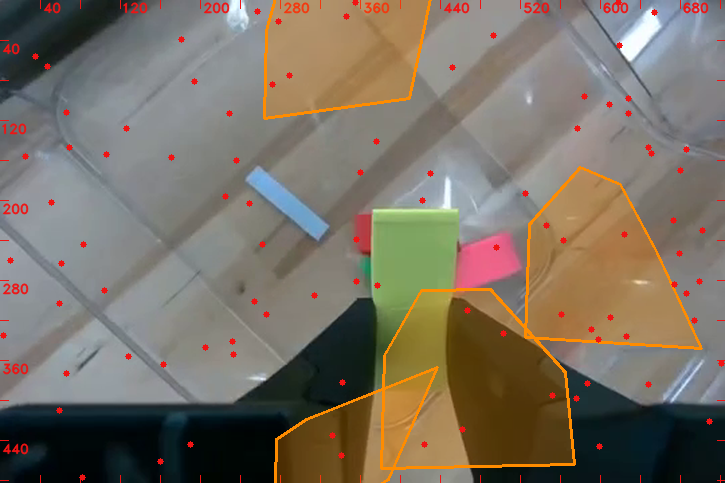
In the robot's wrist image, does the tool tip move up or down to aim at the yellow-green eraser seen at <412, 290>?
Up in the wrist-cam view.
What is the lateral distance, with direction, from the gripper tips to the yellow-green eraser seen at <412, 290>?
2 mm left, more or less.
